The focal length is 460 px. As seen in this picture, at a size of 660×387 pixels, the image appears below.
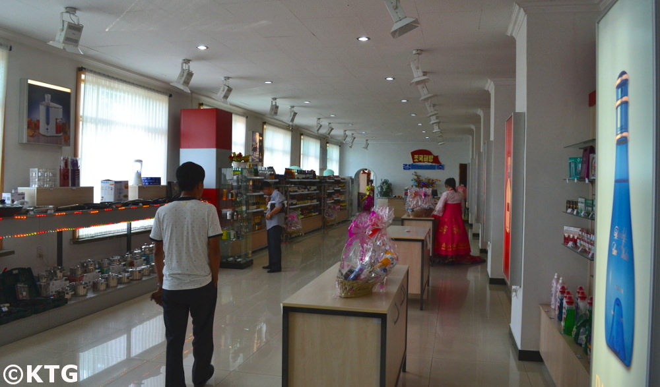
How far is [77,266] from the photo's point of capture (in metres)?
6.04

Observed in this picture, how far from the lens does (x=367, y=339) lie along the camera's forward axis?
105 inches

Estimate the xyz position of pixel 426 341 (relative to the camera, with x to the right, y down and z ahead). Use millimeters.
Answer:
(1017, 1555, 4852)

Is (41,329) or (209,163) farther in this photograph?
(209,163)

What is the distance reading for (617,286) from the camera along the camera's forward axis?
1750 millimetres

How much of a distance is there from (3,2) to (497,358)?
20.1 ft

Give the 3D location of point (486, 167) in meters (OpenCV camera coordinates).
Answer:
(2.77, -0.46, 8.20)

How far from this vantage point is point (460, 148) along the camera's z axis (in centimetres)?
2108

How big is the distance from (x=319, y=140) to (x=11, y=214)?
14844 mm

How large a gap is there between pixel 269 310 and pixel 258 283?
158 centimetres

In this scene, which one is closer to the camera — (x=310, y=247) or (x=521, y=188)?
(x=521, y=188)

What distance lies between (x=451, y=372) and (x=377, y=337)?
176cm

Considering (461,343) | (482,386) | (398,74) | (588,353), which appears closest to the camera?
(588,353)

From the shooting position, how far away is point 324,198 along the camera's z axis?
15750 mm

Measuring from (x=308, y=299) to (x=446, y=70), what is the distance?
5.72 m

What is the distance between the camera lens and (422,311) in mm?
6004

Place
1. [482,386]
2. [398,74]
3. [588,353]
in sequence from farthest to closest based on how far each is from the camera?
[398,74] > [482,386] > [588,353]

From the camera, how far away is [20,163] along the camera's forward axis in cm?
606

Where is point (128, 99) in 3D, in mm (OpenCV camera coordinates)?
(-3495, -1624, 7996)

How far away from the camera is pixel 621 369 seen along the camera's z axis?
5.66 ft

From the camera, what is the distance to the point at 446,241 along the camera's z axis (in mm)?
9266

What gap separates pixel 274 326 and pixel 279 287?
1921 millimetres

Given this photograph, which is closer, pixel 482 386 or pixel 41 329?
pixel 482 386
